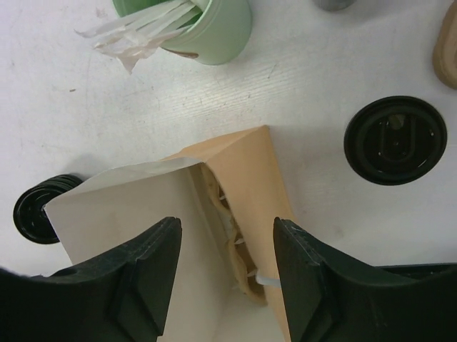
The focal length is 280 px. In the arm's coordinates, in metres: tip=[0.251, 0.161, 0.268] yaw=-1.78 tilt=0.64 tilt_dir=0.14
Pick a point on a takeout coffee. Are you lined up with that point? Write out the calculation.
Takeout coffee: at (395, 140)
Where the gripper would land if lowered vertically: (268, 137)
Offset right in the picture ≈ 0.128 m
Offset up in the picture ≈ 0.014 m
Picture right, in the arm's axes = (cos(yaw), sin(yaw)) = (cos(-1.78), sin(-1.78)) = (-0.208, -0.978)
Picture up, in the arm's axes = (-sin(yaw), cos(yaw)) = (0.978, -0.208)
Move = offset right * picture right + offset up * picture up = 0.128 * (-0.208, -0.978) + 0.014 * (0.978, -0.208) = (-0.013, -0.128) m
New position = tip + move = (0.251, 0.161) + (-0.013, -0.128) = (0.238, 0.033) m
Length of the move = sqrt((-0.013)^2 + (-0.128)^2) = 0.129 m
Lined up (within 0.02 m)? 0.129 >= 0.02, so no
